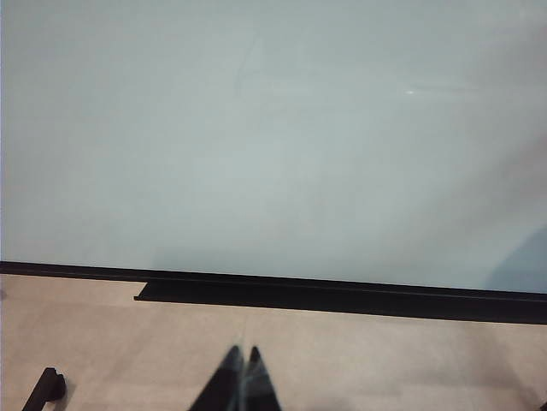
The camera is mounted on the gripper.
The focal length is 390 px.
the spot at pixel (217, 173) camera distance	19.7 in
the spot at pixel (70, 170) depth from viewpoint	20.2 in
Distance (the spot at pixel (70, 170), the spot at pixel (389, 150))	16.1 in
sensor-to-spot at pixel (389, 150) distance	18.5 in
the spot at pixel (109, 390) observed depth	15.5 in
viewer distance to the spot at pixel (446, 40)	16.0 in
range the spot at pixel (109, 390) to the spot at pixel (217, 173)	10.6 in
